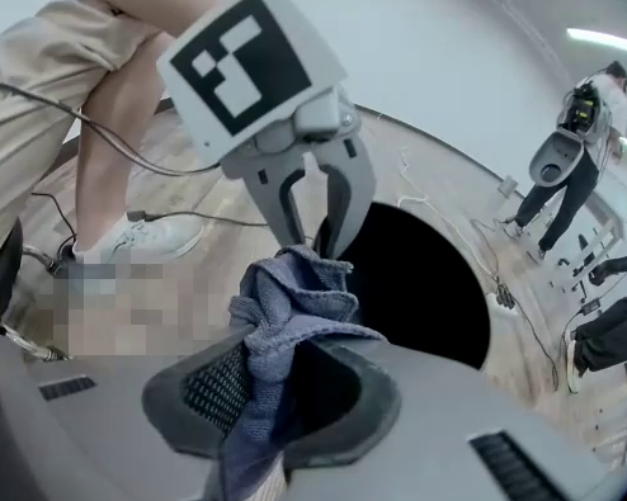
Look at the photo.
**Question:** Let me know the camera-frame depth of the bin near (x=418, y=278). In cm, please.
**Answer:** 26.8 cm

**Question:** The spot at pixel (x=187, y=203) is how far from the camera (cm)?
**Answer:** 46.8 cm

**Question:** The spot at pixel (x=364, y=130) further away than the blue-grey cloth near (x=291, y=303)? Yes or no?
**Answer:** Yes

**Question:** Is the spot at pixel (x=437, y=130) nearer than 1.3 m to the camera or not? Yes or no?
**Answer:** No

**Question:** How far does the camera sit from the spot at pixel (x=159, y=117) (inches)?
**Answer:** 32.4 in

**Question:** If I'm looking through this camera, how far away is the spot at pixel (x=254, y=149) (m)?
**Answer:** 0.119 m

